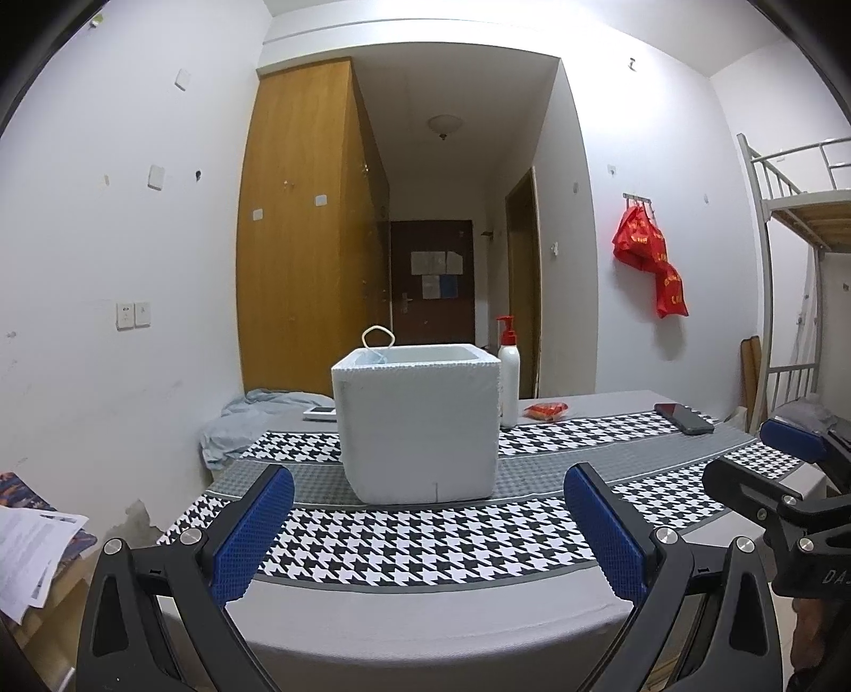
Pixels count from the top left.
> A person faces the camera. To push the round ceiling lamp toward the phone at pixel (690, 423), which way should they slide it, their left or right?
Left.
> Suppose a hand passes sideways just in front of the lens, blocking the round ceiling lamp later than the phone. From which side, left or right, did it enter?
Right.
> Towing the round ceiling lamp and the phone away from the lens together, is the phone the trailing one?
Yes.
